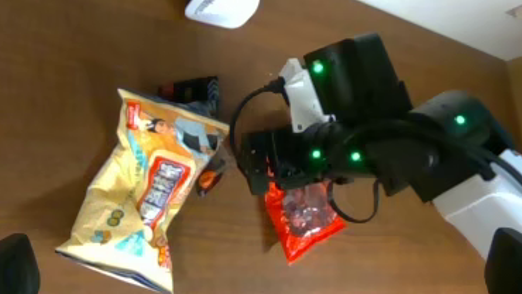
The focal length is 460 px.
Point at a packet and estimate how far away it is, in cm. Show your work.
Position in the image: (171, 137)
Edge pixels: (112, 276), (172, 104)
Apparent size = √((172 - 112)² + (276 - 104)²) = 182 px
True size ≈ 17.5 cm
Depth = focal length × true size / apparent size = 460 × 17.5 / 182 = 44.2 cm
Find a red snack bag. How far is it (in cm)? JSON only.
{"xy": [306, 219], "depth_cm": 56.5}
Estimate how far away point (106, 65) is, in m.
0.524
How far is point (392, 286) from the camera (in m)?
0.676
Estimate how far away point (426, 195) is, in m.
0.353
